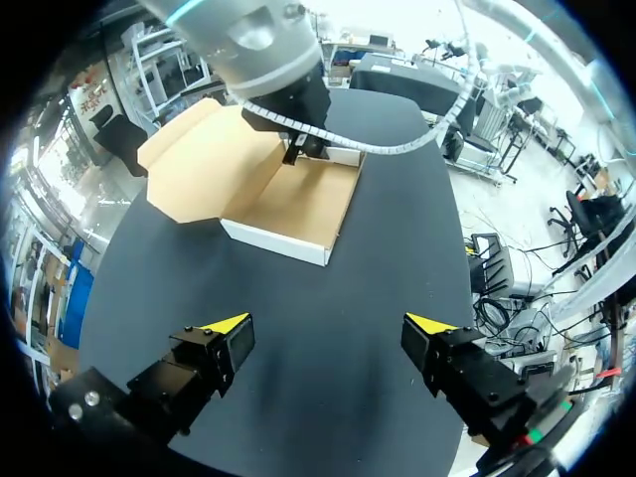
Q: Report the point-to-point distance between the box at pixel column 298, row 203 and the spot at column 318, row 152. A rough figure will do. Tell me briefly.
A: I get 86 mm.
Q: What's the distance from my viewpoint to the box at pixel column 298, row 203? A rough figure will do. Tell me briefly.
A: It's 306 mm away.
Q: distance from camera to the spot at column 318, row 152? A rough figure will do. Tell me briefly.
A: Around 300 mm.
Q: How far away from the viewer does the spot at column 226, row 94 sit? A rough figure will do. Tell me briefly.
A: I'd estimate 2308 mm.
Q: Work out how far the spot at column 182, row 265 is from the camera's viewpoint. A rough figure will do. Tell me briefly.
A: Close to 256 mm.
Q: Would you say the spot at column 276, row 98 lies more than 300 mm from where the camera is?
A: no
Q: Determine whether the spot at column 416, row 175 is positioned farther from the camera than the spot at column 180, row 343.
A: yes
